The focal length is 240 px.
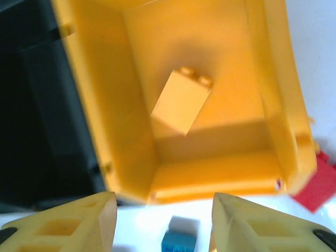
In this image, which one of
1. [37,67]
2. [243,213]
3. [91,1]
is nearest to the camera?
[243,213]

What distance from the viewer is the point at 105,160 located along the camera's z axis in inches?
5.94

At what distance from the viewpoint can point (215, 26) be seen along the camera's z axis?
0.609ft

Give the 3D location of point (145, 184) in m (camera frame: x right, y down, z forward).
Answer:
(-0.018, 0.046, 0.187)

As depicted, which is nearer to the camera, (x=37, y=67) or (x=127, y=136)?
(x=127, y=136)

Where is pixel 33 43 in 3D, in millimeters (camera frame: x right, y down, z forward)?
(-133, -81, 224)

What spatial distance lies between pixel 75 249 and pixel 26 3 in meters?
0.163

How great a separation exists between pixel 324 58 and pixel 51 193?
0.269m

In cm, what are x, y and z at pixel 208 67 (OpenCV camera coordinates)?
(3.3, -4.9, 19.5)

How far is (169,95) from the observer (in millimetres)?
175

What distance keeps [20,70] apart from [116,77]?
0.427ft

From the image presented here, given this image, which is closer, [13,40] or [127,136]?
[127,136]

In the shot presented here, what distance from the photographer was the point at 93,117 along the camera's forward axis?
0.477 ft

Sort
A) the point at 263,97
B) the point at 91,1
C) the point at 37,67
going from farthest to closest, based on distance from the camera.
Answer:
the point at 37,67 > the point at 263,97 > the point at 91,1

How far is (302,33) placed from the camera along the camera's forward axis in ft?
0.575

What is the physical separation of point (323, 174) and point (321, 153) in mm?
17

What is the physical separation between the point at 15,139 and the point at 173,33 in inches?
7.10

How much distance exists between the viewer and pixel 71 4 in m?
0.135

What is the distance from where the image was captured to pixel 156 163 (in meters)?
0.214

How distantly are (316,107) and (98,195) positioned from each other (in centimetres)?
17.7

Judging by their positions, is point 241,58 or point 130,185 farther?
point 241,58

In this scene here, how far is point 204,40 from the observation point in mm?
190

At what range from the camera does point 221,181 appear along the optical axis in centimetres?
17.5
